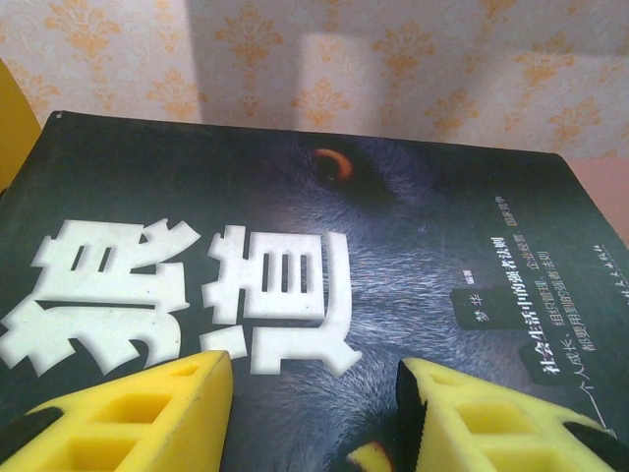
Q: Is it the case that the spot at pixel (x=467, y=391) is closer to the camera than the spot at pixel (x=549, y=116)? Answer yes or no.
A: yes
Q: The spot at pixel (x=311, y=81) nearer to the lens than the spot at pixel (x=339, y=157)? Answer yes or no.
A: no
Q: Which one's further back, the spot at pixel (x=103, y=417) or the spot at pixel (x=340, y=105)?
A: spot at pixel (x=340, y=105)
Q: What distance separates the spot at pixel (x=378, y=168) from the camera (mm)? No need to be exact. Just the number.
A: 147
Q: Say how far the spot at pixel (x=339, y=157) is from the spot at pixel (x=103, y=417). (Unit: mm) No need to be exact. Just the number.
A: 113
